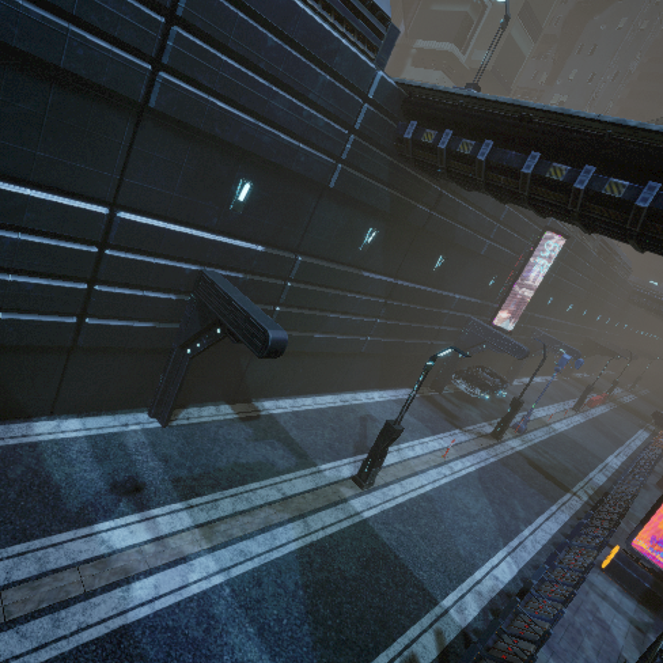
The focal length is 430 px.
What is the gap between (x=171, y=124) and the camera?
31.1ft

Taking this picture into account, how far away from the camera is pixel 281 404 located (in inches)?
684

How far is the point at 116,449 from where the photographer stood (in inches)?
450

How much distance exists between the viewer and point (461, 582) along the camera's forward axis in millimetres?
13004

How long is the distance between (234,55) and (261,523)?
11.5 metres

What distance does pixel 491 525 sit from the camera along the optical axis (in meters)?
16.4

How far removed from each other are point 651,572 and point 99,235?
20.6 m

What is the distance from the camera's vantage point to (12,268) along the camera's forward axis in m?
8.71

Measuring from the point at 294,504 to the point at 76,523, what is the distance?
221 inches

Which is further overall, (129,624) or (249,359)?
(249,359)

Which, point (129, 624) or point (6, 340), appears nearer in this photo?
point (129, 624)

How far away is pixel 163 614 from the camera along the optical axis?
8.41 m

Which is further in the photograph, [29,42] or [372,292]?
[372,292]

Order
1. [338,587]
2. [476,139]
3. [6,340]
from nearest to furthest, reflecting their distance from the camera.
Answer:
[6,340], [338,587], [476,139]

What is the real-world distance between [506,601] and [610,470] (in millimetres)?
18684

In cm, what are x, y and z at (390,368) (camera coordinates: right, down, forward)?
(299, 187, 2289)

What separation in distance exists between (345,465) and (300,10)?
1362 cm

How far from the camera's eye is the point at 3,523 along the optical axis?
843 centimetres

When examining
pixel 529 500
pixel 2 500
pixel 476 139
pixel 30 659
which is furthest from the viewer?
pixel 529 500

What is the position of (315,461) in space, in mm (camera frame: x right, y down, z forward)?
(-572, 4345, 15001)

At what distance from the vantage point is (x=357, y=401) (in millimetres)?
20726

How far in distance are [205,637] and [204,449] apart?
531cm

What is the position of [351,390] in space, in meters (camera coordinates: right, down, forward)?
(0.90, 2.82, 21.50)
